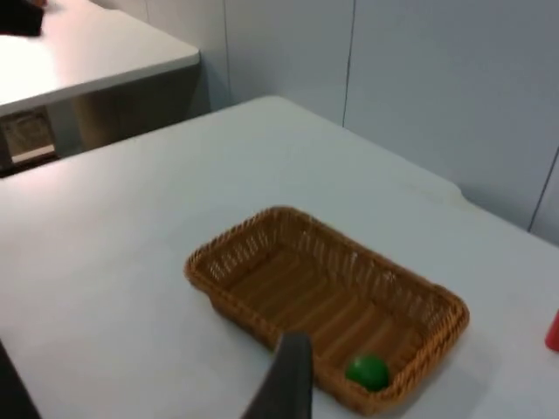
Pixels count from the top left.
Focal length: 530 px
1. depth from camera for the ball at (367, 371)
518 mm
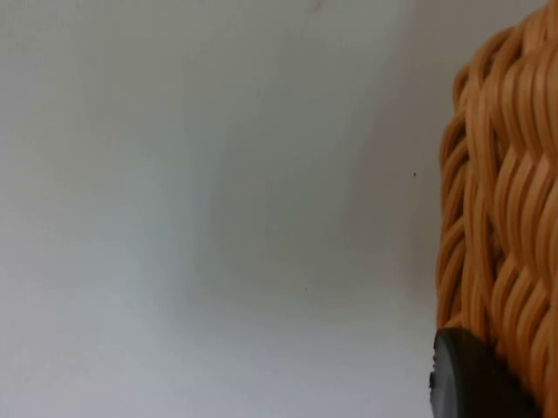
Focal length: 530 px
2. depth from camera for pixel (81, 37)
169 mm
